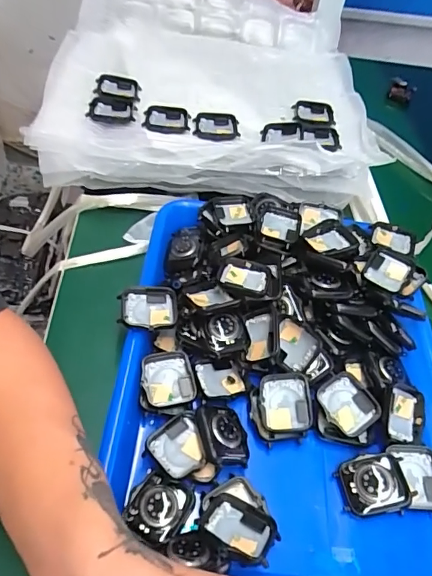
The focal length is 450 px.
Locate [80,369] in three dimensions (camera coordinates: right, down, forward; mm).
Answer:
(-116, 70, 385)

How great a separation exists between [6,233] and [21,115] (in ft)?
2.10

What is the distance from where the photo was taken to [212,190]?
1.569ft

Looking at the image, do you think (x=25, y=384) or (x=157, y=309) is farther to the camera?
(x=157, y=309)

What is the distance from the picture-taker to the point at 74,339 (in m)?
0.40

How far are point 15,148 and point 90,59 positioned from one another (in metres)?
1.22

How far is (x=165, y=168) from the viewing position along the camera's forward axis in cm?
44.6

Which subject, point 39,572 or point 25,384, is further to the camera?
point 25,384

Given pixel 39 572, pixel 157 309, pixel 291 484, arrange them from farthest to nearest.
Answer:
pixel 157 309 > pixel 291 484 > pixel 39 572

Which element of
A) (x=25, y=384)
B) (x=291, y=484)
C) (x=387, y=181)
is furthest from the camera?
(x=387, y=181)

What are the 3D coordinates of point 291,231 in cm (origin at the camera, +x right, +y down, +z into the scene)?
(6.9, -5.2, 41.2)

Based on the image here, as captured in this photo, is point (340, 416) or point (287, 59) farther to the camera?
point (287, 59)

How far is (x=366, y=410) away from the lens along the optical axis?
0.34 metres

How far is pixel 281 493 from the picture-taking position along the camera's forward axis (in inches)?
12.20

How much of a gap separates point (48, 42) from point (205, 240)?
4.251 feet

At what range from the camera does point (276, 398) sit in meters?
0.34

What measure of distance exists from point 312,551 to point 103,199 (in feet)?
1.17

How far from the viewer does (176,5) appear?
63.3 cm

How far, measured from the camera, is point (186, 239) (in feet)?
1.40

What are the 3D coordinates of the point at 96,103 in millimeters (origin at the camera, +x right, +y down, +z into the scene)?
(-125, -193, 471)

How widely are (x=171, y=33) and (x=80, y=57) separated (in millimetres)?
176

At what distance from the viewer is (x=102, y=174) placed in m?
0.45

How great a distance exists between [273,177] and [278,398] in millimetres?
233
